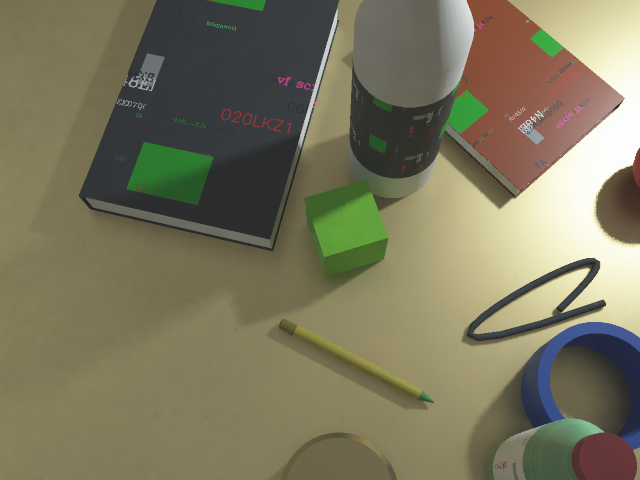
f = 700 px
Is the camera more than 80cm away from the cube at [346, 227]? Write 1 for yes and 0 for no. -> 0
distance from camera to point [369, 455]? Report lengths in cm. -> ~49.6cm
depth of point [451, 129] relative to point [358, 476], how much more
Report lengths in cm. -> ~12.2cm
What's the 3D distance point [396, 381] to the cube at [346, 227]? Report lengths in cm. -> ~12.6cm
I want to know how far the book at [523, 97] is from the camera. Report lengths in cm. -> ~61.5cm
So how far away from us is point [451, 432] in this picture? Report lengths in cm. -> ~53.4cm
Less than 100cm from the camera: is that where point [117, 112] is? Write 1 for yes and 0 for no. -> 1
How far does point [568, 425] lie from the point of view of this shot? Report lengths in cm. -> ~41.1cm
